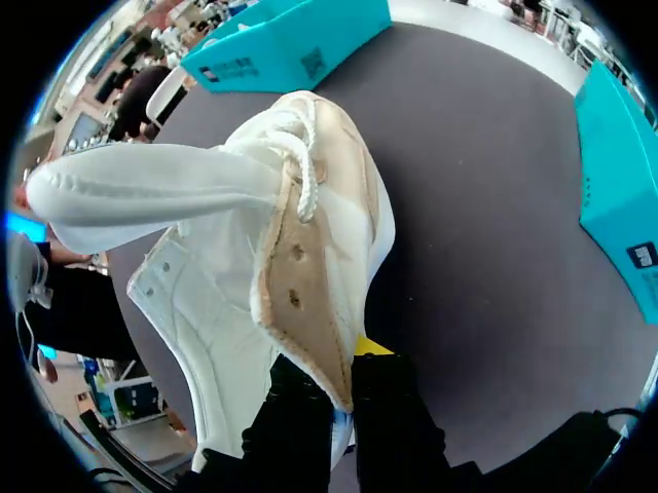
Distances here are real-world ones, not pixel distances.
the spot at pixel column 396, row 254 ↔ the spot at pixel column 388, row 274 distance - 2.0 centimeters
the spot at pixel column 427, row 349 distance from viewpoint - 17.4 centimeters
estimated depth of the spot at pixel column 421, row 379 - 17.0 centimeters
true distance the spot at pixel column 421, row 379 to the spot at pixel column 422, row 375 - 0.4 centimeters
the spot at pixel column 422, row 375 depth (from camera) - 17.0 centimeters
